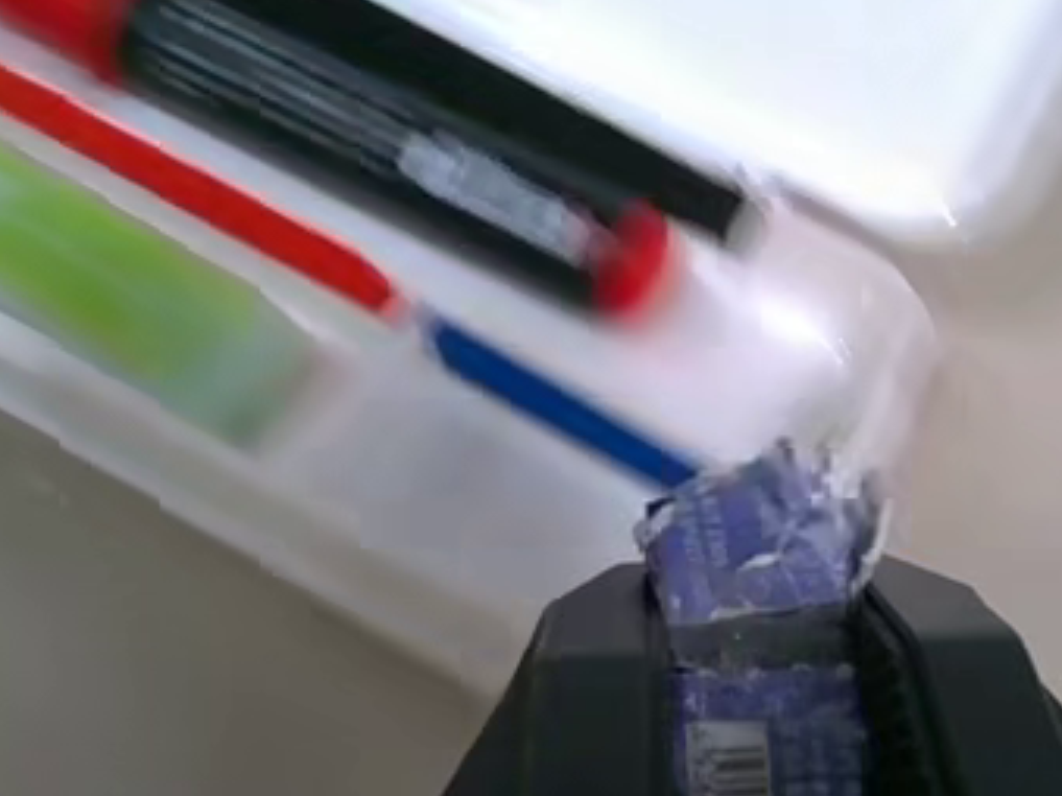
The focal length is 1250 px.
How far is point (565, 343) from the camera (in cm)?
19.7
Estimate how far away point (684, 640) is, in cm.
8.2
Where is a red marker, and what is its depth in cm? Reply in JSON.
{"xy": [568, 233], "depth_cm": 19.7}
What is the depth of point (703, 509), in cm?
9.3
